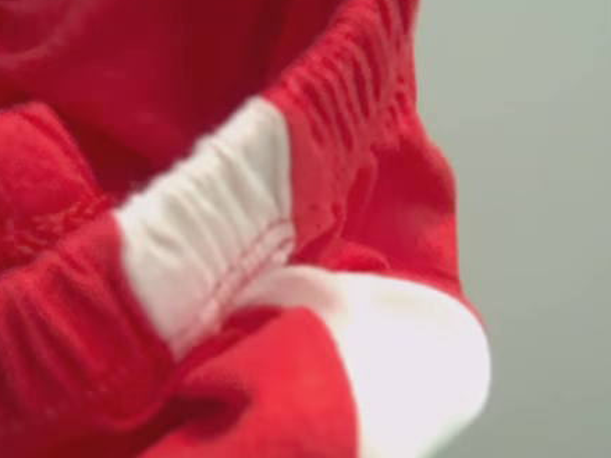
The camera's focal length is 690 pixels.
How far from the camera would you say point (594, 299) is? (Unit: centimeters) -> It's 54.6 cm away.
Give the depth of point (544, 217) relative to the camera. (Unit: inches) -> About 21.6 in from the camera.
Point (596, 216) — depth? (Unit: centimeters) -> Around 53.3 cm.
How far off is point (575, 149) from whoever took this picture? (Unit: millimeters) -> Depth: 529 mm.
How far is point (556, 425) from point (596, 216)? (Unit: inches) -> It's about 7.2 in.
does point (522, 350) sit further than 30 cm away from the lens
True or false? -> true
